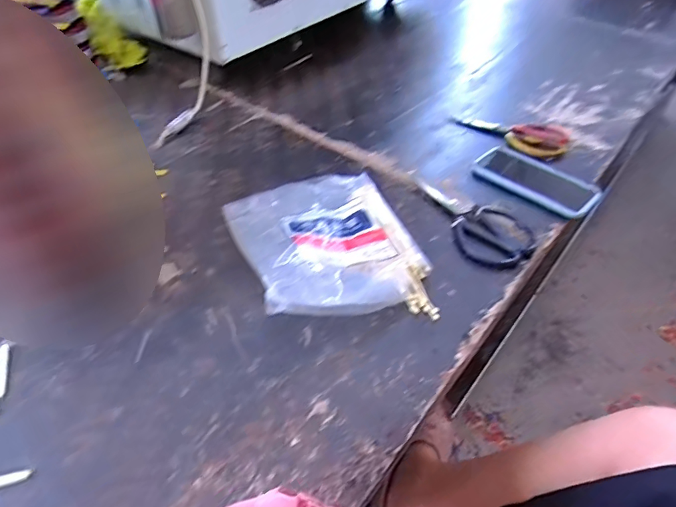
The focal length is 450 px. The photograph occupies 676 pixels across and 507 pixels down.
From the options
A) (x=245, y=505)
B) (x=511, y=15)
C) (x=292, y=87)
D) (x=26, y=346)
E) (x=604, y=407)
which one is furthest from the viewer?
(x=511, y=15)

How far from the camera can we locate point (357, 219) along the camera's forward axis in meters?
0.567

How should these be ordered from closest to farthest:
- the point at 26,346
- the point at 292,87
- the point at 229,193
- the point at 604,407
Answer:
the point at 26,346 < the point at 229,193 < the point at 292,87 < the point at 604,407

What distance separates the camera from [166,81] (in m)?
0.859

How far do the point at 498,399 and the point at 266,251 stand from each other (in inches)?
29.43

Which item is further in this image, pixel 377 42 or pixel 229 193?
pixel 377 42

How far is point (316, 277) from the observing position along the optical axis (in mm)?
467

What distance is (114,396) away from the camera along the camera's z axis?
16.39 inches

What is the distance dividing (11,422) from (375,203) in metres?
0.454

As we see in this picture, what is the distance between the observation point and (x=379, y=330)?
1.563ft

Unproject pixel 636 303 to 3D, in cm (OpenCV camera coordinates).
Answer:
(80.8, 13.5, 122.4)

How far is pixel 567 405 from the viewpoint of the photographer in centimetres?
100.9

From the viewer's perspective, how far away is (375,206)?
60.8cm

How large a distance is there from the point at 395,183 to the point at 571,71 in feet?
2.371

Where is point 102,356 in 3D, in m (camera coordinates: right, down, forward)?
(-0.233, 0.102, 0.447)

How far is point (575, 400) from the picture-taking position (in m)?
1.018

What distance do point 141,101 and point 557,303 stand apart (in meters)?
1.084

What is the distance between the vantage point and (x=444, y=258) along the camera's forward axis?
55.2 cm

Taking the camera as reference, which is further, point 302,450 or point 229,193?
point 229,193

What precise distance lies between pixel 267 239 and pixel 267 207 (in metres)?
0.077

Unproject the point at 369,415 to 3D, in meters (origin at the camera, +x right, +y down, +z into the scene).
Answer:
(0.028, 0.147, 0.411)

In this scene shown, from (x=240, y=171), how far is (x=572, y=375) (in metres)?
0.907

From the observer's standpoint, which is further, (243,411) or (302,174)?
(302,174)
